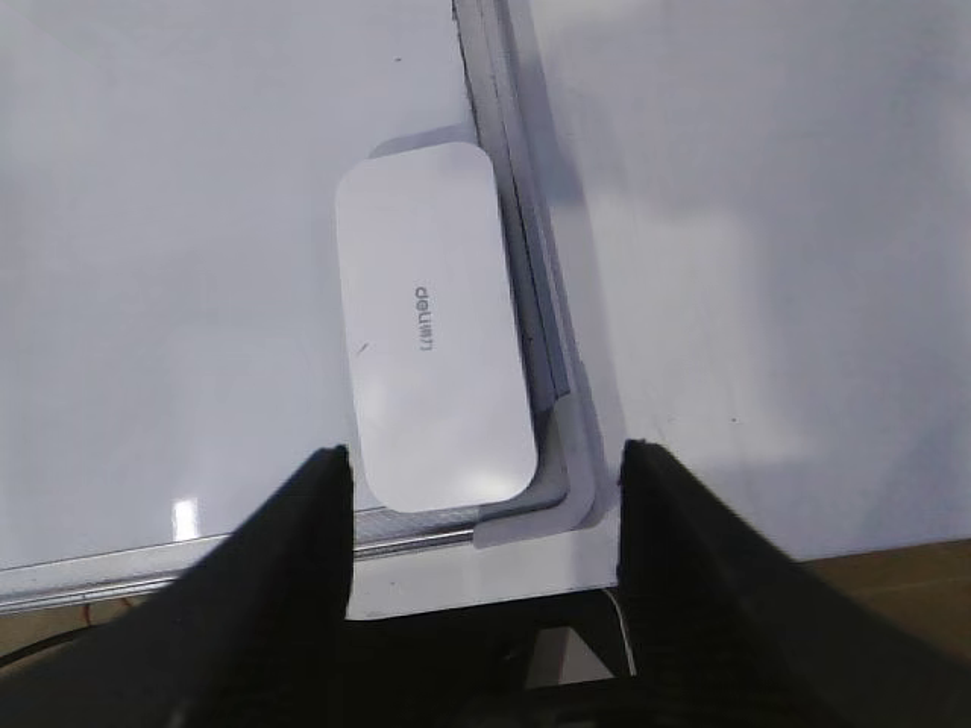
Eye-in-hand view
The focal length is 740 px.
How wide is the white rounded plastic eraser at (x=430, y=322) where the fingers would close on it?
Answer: 6.0 centimetres
